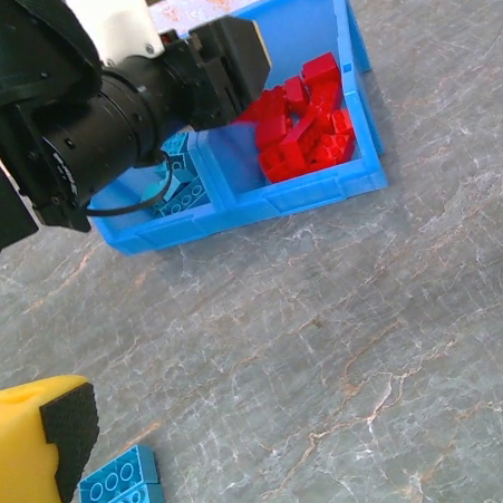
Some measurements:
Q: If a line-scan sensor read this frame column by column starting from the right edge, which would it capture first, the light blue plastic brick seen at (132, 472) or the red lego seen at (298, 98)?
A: The red lego
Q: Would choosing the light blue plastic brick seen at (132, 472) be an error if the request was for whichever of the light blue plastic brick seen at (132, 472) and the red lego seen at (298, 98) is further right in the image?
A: Yes
